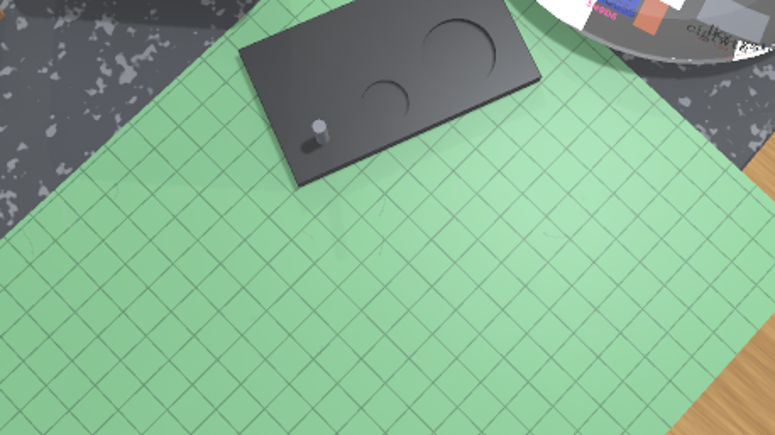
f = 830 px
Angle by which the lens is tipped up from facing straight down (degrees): 7°
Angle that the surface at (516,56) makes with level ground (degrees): 0°
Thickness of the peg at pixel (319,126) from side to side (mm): 6 mm
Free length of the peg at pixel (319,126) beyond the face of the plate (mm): 26 mm
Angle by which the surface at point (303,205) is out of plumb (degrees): 90°
